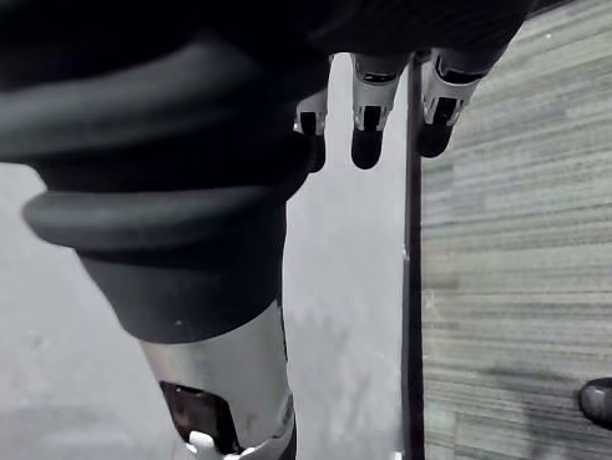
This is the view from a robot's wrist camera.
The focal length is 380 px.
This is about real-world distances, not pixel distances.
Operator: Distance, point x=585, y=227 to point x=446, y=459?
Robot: 40.7 cm
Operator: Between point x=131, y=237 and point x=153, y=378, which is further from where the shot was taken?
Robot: point x=153, y=378
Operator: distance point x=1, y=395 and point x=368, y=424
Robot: 43.3 cm
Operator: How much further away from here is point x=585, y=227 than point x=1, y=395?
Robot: 29.7 cm
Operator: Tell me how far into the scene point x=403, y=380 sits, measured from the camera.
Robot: 60.4 cm
